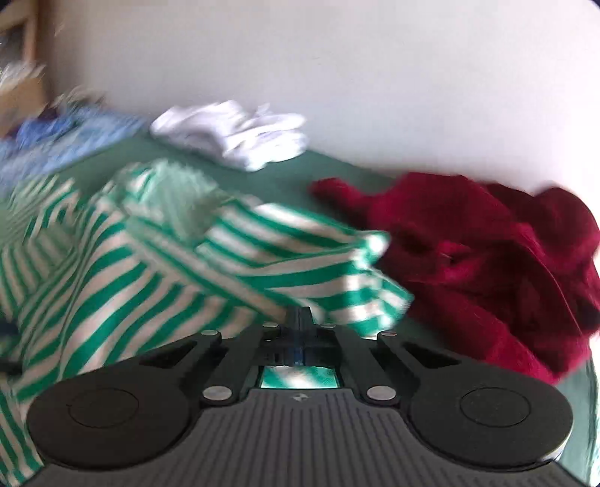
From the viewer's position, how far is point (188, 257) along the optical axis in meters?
0.194

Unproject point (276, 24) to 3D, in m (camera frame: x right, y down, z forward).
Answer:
(-0.039, -0.378, 0.367)

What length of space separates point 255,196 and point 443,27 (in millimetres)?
351

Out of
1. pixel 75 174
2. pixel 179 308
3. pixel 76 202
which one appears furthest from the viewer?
pixel 75 174

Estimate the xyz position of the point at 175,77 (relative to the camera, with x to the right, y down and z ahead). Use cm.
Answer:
(-29.9, -40.5, 53.8)

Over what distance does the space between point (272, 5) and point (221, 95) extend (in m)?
0.224

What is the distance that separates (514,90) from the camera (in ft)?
0.820

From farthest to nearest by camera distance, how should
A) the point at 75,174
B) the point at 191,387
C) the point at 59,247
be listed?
the point at 75,174 > the point at 59,247 > the point at 191,387

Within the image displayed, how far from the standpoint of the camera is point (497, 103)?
0.277 m

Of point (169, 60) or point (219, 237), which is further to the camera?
point (169, 60)

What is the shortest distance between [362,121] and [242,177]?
8.38 inches

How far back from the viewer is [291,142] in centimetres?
37.3

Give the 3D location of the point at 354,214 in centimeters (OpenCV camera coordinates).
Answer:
(5.9, -3.3, 29.3)

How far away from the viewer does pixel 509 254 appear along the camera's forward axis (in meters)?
0.212

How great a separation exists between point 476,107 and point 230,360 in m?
0.418

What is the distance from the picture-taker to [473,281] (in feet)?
0.654

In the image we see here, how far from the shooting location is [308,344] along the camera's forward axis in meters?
0.100

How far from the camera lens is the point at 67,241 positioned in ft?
0.698

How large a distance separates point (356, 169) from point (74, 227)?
38.8cm

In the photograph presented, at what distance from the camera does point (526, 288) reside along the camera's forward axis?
19.0cm

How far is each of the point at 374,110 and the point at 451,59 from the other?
152 millimetres

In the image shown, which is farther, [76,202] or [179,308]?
[76,202]

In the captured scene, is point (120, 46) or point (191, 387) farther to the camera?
point (120, 46)
